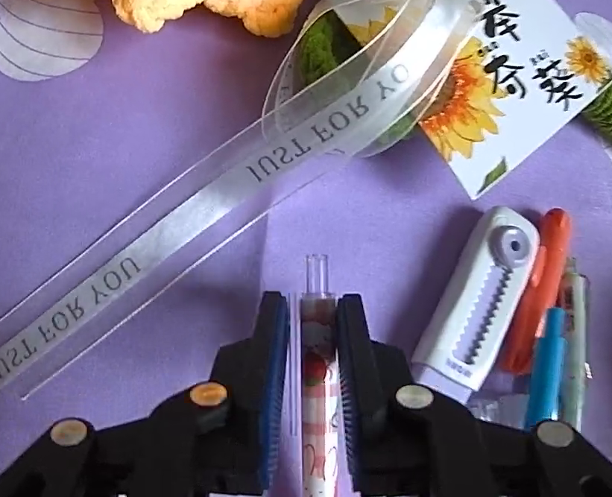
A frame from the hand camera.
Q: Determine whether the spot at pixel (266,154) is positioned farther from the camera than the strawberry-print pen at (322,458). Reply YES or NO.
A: YES
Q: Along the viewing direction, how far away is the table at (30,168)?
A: The z-distance from the camera to the table at (30,168) is 0.148 m.
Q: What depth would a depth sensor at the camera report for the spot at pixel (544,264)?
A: In this image, the depth of the spot at pixel (544,264) is roughly 0.153 m.
